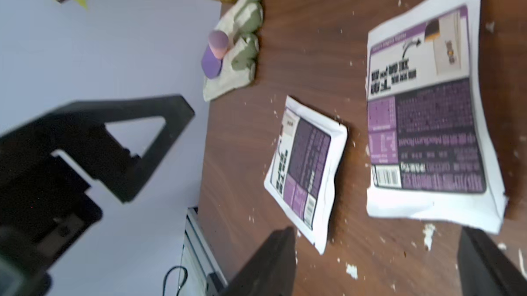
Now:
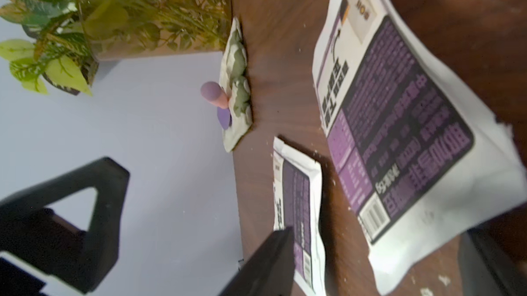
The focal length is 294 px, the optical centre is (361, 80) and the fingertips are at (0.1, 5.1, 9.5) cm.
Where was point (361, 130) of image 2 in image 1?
[406, 124]
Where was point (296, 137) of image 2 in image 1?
[314, 101]
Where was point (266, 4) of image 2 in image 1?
out of view
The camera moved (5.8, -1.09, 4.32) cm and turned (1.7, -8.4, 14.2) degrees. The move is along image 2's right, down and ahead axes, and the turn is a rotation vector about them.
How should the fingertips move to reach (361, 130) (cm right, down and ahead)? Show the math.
Match in image 1: (406, 124)
Lens distortion: small
Corrected for the turn = (406, 124) rotated by (-1.7, 8.4, -14.2) degrees = (462, 116)
Shift in x = 462 − 361 = 101 px
Pixels from centre = 462 − 361 = 101 px
Depth = (focal length × move right − pixels from centre × move ahead) / shift = (294 × 5.8 − 101 × 4.32) / 101 = (1705.2 − 436.32) / 101 = 1268.88 / 101 = 12.6 cm
Right of the camera = (x − centre x) × depth / focal length = (361 − 361) × 12.6 / 294 = 0.0 cm
Down from the camera = (y − centre y) × depth / focal length = (130 − 80) × 12.6 / 294 = 2.1 cm
Offset = (right, down, depth) − fingertips = (0.0, 2.1, 12.6) − (0.1, 5.1, 9.5) = (-0.1, -3.0, 3.1) cm
Between the fingers? no
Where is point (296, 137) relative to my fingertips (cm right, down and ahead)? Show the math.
Match in image 1: (314, 101)
Lens distortion: small
Corrected for the turn = (314, 101) rotated by (-1.7, 8.4, -14.2) degrees = (365, 115)
Shift in x = 365 − 296 = 69 px
Pixels from centre = 365 − 361 = 4 px
Depth = (focal length × move right − pixels from centre × move ahead) / shift = (294 × 5.8 − 4 × 4.32) / 69 = (1705.2 − 17.28) / 69 = 1687.92 / 69 = 24.5 cm
Right of the camera ≈ -5.4 cm
Down from the camera ≈ 4.4 cm
Offset = (right, down, depth) − fingertips = (-5.4, 4.4, 24.5) − (0.1, 5.1, 9.5) = (-5.5, -0.7, 15.0) cm
Between the fingers? no
